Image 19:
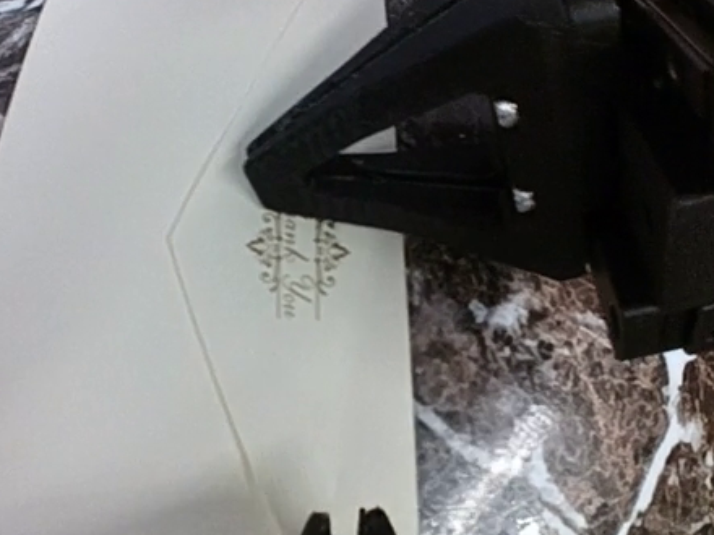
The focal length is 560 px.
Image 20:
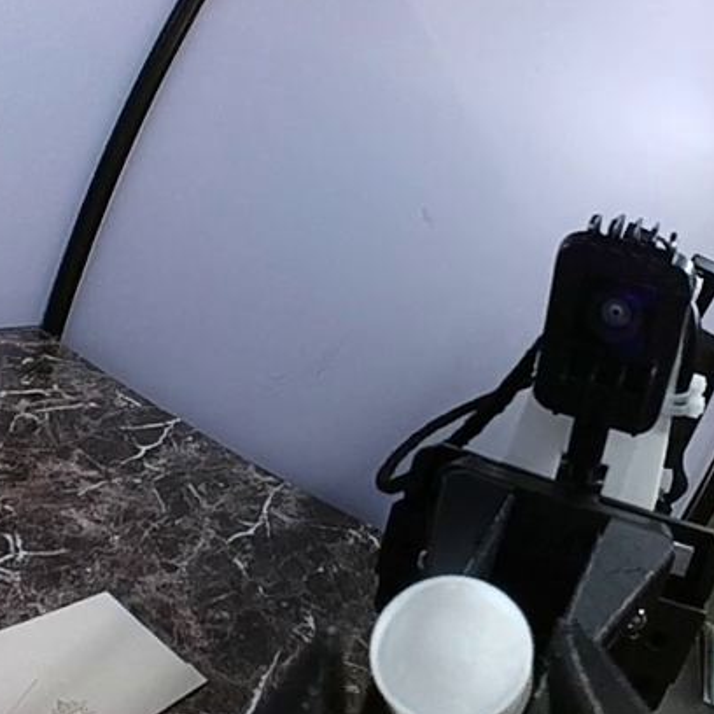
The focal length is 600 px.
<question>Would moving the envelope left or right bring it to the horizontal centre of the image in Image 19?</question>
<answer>Right</answer>
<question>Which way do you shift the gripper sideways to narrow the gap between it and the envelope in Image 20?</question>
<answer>Left</answer>
